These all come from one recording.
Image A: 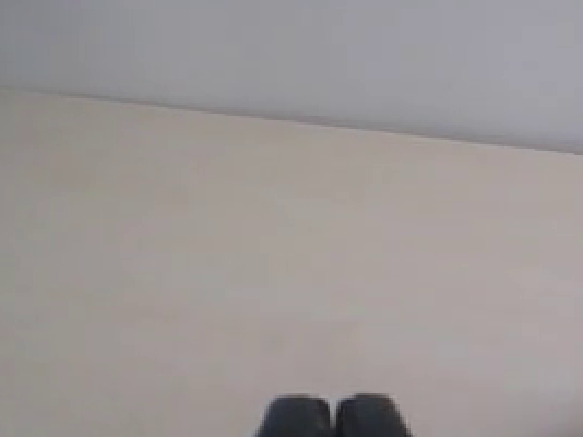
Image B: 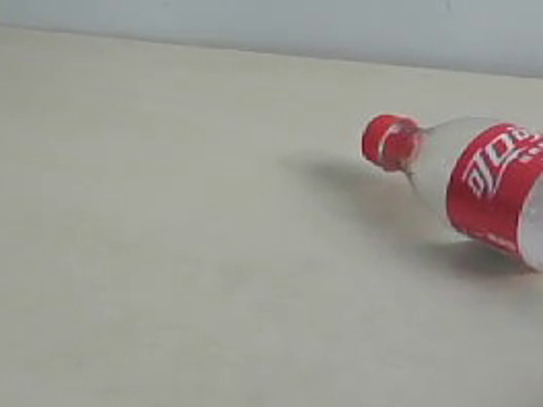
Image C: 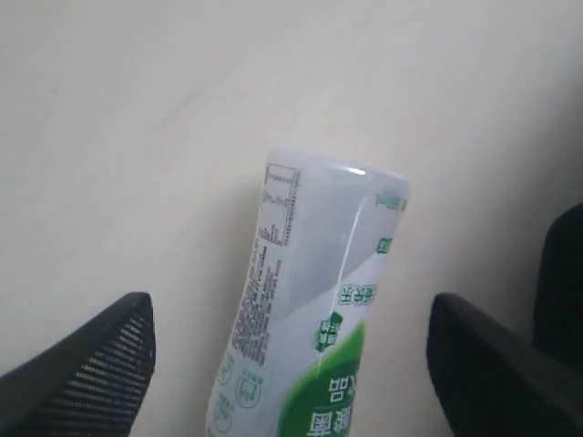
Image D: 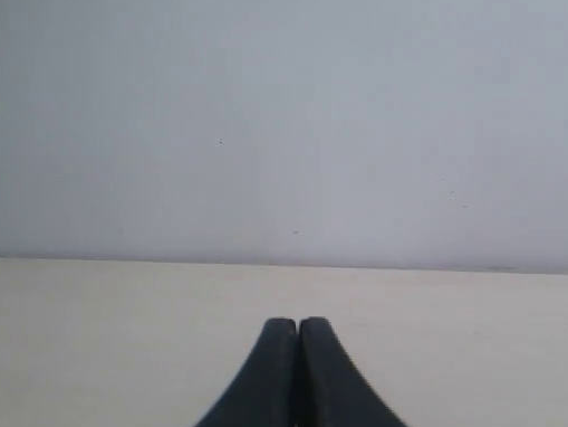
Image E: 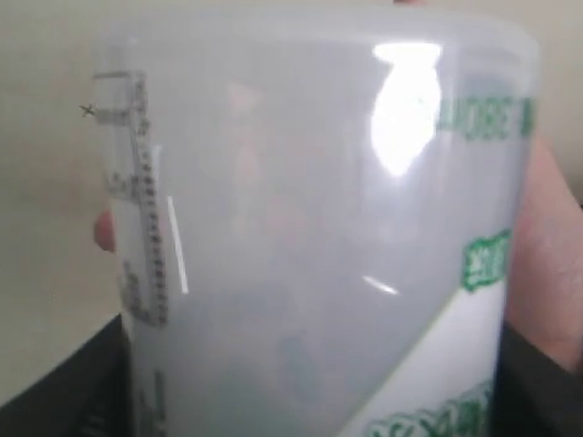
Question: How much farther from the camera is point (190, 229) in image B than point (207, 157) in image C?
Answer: 35.9 centimeters

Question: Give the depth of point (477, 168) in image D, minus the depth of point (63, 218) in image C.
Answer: 39.1 centimeters

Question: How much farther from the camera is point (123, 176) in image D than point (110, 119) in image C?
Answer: 48.0 centimeters

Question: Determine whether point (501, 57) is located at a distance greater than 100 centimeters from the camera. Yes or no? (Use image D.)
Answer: no

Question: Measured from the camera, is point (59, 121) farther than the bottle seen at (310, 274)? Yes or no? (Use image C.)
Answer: yes

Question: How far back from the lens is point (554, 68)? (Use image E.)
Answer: 27.2 centimeters

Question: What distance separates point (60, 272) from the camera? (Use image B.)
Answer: 58.1 centimeters

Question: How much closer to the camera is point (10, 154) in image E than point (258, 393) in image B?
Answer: 12.7 centimeters

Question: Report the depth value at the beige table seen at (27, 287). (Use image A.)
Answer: 76.6 centimeters

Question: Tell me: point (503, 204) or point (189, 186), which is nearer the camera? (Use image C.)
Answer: point (503, 204)

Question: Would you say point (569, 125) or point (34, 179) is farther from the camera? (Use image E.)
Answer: point (34, 179)

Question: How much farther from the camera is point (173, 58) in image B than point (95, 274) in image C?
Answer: 58.4 centimeters

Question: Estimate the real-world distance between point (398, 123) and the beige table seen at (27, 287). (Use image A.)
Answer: 32.8 centimeters

